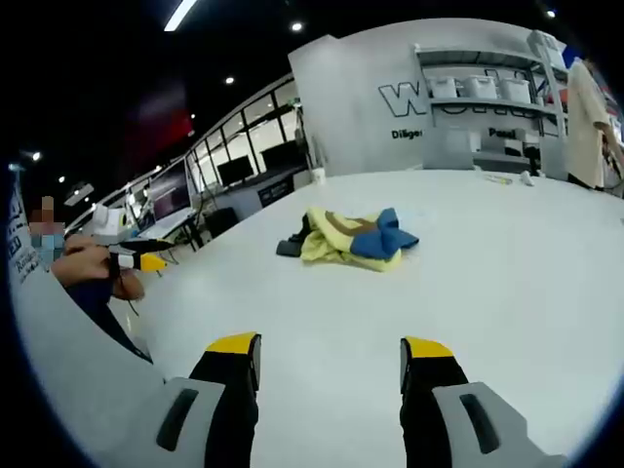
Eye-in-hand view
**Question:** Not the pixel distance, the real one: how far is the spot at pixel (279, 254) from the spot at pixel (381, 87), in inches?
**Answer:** 106.6 inches

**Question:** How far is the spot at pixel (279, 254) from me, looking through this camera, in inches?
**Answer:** 19.1 inches

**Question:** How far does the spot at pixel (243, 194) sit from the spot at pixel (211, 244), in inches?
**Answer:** 74.7 inches

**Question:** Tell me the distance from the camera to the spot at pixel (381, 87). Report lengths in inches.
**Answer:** 79.7 inches

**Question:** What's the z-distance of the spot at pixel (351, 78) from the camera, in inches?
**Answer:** 82.6 inches

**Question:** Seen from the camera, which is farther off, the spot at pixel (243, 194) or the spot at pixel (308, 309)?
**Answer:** the spot at pixel (243, 194)

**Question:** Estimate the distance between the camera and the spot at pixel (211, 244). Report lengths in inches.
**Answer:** 28.0 inches

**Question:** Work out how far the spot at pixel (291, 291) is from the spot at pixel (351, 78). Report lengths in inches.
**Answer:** 115.3 inches

